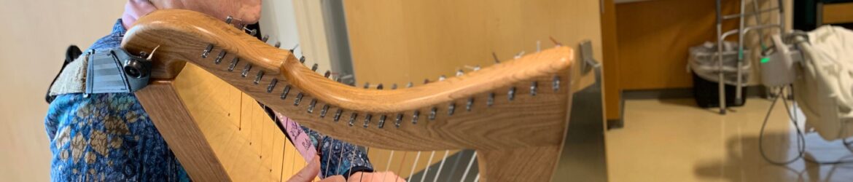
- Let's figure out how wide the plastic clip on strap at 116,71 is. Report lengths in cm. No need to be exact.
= 4
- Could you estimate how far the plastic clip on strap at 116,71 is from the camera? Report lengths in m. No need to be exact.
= 0.99
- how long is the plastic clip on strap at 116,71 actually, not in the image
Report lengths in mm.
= 63
